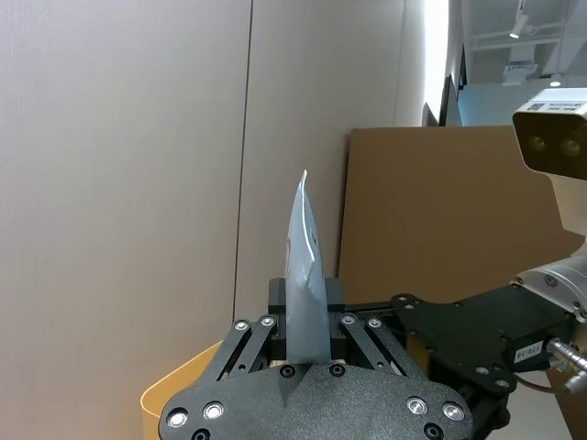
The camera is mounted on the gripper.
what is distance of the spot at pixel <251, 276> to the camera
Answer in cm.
approximately 62.6 cm
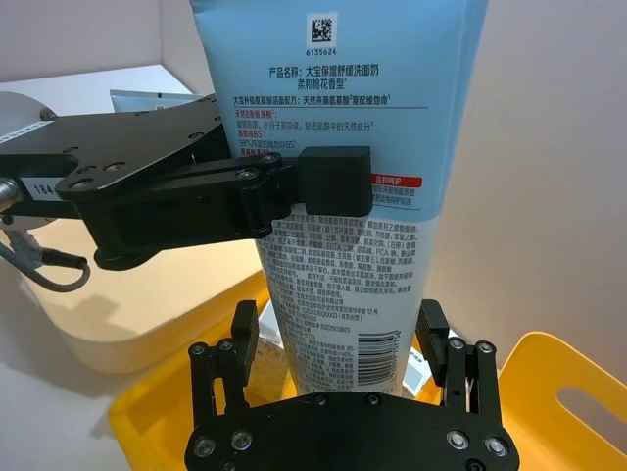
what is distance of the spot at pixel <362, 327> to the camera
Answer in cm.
approximately 13.3 cm
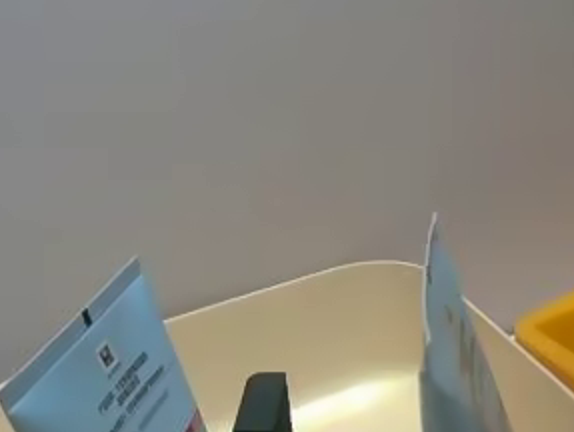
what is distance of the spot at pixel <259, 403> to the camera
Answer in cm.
approximately 17.1 cm
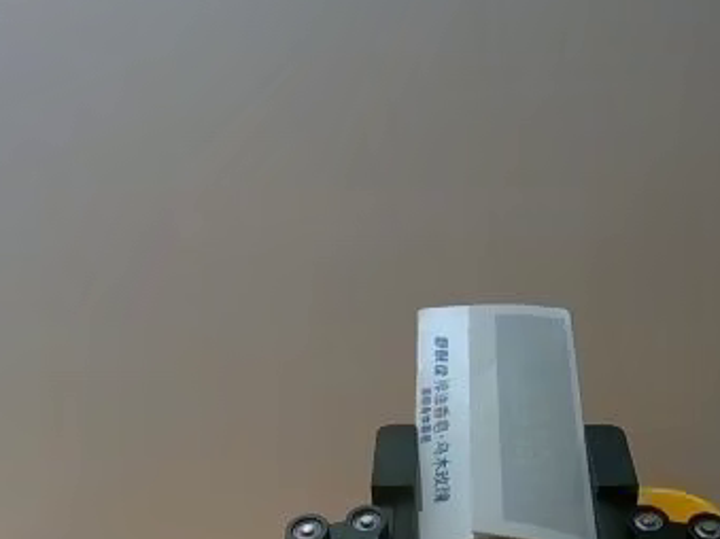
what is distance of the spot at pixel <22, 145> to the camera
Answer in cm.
approximately 45.1 cm
